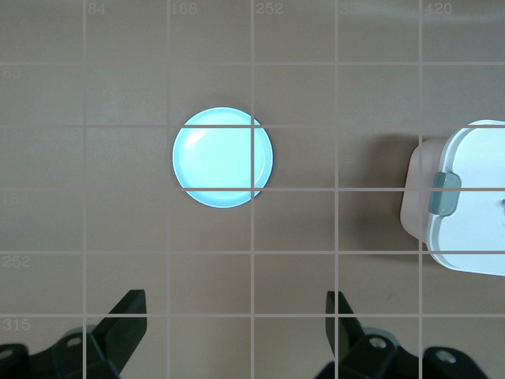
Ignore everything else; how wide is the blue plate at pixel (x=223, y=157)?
187 mm

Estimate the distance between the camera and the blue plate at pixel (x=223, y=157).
583 mm

